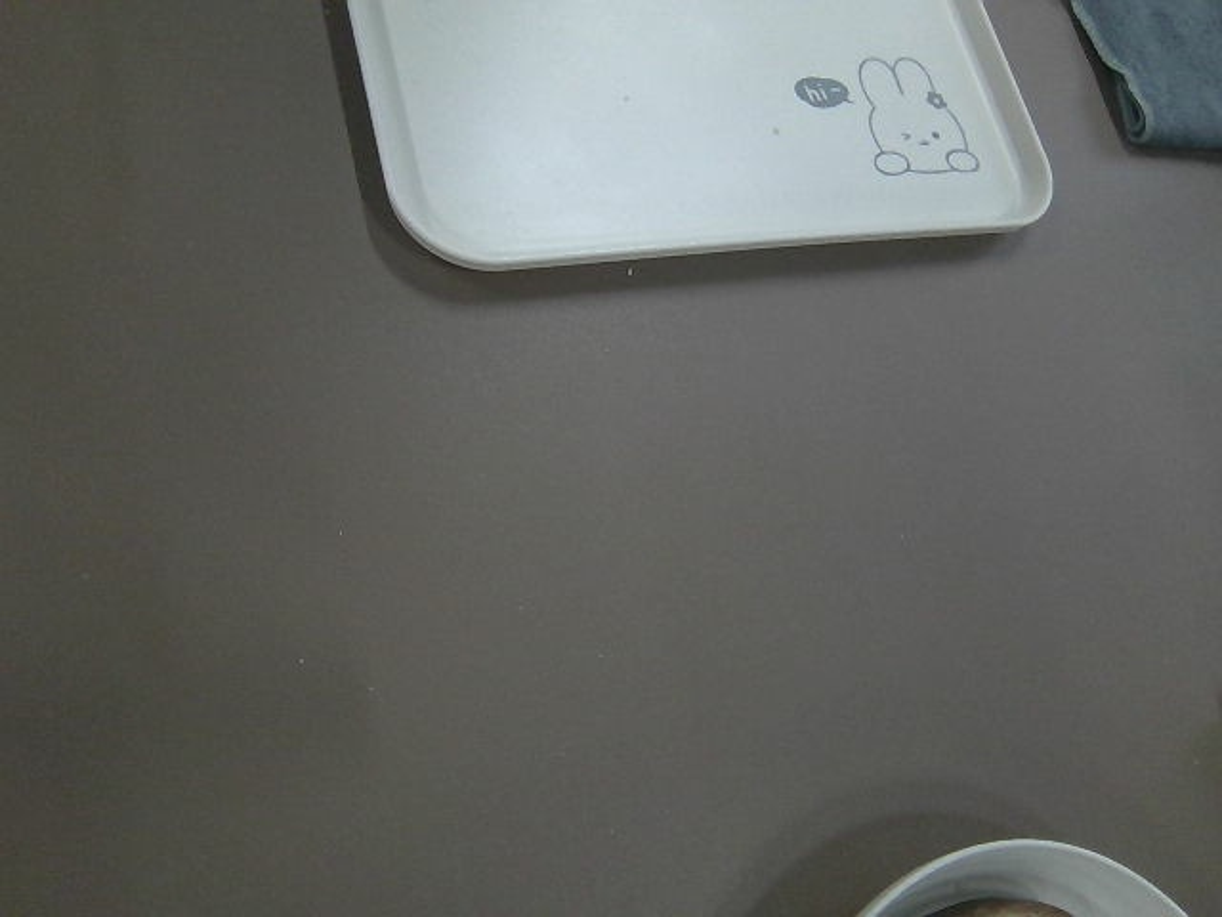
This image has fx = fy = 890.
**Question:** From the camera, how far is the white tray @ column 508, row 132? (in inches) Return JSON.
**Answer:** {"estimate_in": 13.4}

